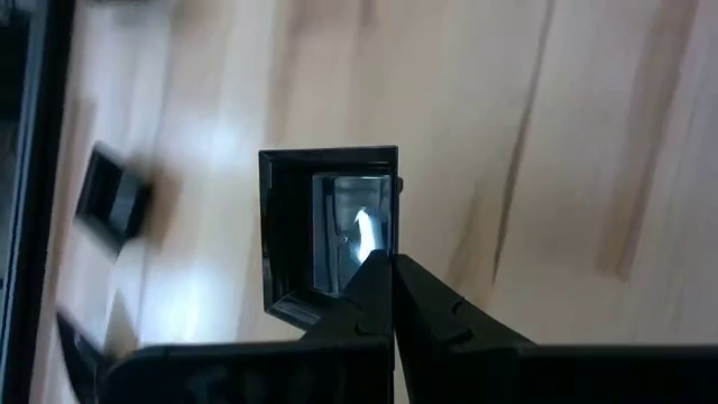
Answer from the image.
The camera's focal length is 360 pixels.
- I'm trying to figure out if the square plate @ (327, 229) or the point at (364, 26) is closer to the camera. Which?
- The square plate @ (327, 229), by the look of it.
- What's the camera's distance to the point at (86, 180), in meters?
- 0.26 m.
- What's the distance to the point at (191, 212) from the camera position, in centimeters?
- I'd estimate 23 cm.
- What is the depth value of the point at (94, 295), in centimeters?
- It's roughly 28 cm from the lens.
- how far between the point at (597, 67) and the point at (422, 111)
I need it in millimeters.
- It comes to 68 mm.
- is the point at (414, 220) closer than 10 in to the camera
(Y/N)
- Y
